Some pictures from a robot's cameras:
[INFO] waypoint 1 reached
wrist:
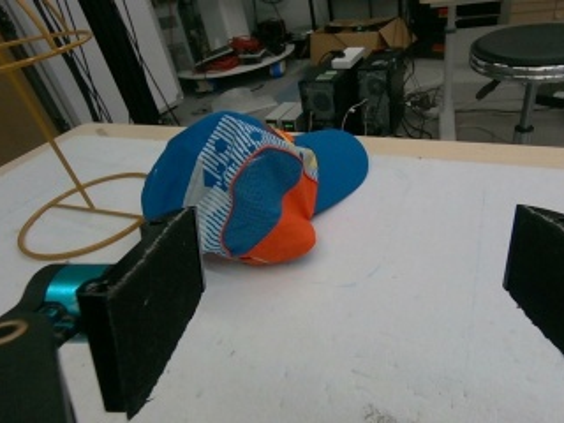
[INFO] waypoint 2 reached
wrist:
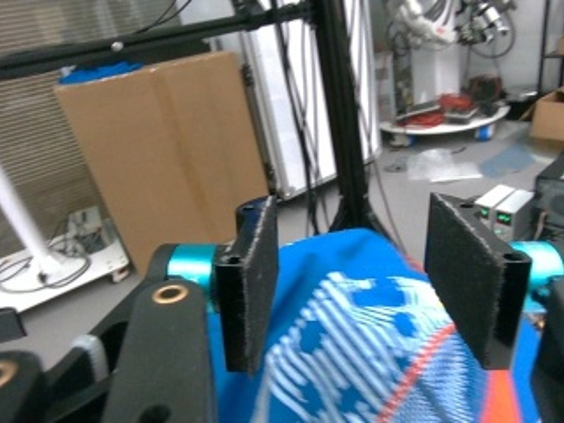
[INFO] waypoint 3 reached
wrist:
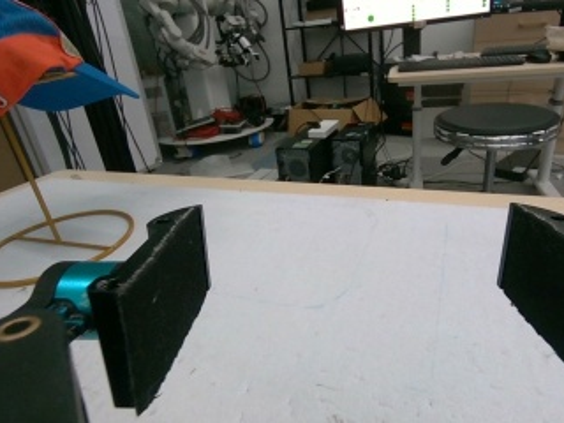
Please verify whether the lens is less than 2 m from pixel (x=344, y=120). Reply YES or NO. NO
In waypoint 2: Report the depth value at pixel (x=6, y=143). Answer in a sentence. Seen from the camera, pixel (x=6, y=143) lies at a depth of 2.05 m.
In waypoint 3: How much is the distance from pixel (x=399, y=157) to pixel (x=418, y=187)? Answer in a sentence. The real-world distance between pixel (x=399, y=157) and pixel (x=418, y=187) is approximately 0.66 m.
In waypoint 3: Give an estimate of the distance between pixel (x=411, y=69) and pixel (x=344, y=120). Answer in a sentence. The real-world distance between pixel (x=411, y=69) and pixel (x=344, y=120) is approximately 1.20 m.
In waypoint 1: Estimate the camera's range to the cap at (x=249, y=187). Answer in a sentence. The distance from the camera to the cap at (x=249, y=187) is 0.30 m.
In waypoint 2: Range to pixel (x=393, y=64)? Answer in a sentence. The camera sees pixel (x=393, y=64) at a depth of 2.84 m.
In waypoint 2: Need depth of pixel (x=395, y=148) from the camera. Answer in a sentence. The scene depth at pixel (x=395, y=148) is 2.72 m.
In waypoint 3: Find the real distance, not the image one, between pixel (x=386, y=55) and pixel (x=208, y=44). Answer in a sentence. From pixel (x=386, y=55) to pixel (x=208, y=44) it is 1.40 m.
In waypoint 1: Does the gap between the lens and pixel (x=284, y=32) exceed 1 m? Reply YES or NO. YES
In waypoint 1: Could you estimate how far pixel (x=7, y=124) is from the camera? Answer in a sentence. Seen from the camera, pixel (x=7, y=124) lies at a depth of 1.76 m.
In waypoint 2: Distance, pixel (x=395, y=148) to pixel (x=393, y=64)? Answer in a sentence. Going straight from pixel (x=395, y=148) to pixel (x=393, y=64) covers 0.68 m.
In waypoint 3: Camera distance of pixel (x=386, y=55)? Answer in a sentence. Looking through the camera, pixel (x=386, y=55) is about 3.02 m away.
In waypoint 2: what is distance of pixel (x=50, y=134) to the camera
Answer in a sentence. Pixel (x=50, y=134) lies at roughly 2.13 m from the camera.
